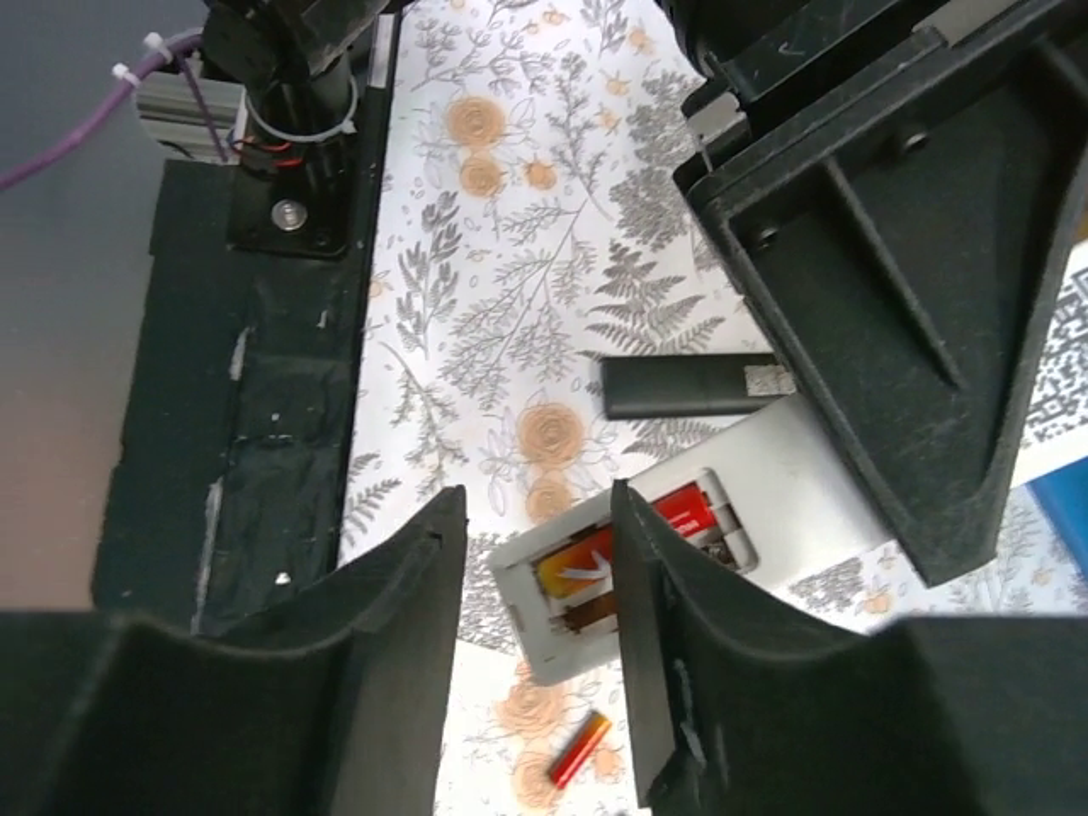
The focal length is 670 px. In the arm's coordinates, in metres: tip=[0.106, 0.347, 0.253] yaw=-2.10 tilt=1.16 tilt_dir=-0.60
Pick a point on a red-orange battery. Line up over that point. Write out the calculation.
Red-orange battery: pixel (580, 748)
Where the gripper would land: (532, 507)
Gap right in the image ≈ 0.059 m
Gap up in the image ≈ -0.097 m
Image right, in the arm's axes = (cos(yaw), sin(yaw)) = (cos(-2.10), sin(-2.10)) = (-0.505, -0.863)
Image up, in the arm's axes = (-sin(yaw), cos(yaw)) = (0.863, -0.505)
Move = gap right × image right + gap up × image up = 0.059 × (-0.505, -0.863) + (-0.097) × (0.863, -0.505) = (-0.114, -0.002) m
Goal = tip + move = (0.106, 0.347) + (-0.114, -0.002) = (-0.008, 0.345) m
Distance to move = √((-0.114)² + (-0.002)²) = 0.114 m
Lined up before moving (within 0.02 m)? 0.114 ≥ 0.02, so no
